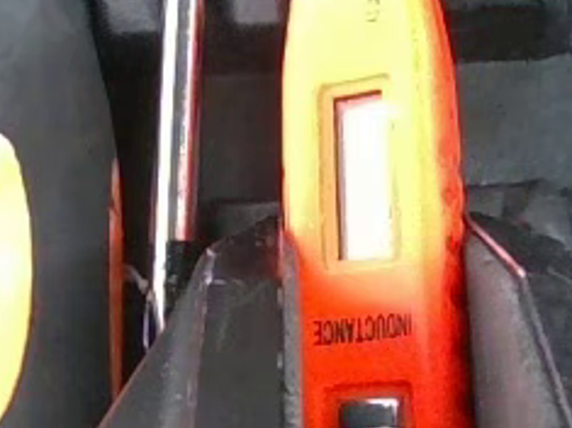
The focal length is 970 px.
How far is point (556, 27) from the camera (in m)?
0.12
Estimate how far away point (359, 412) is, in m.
0.09
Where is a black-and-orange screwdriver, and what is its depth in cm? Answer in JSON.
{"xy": [1, 268], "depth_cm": 10.5}
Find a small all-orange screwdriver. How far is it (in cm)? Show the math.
Location: (368, 198)
Edge pixels: (284, 152), (459, 143)
Span in pixels = √((459 - 284)² + (152 - 143)²) = 175 px
Actual span ≈ 1.8 cm
Depth = focal length · actual span / span in pixels = 970 · 1.8 / 175 = 10.0 cm
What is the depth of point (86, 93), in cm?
11.5
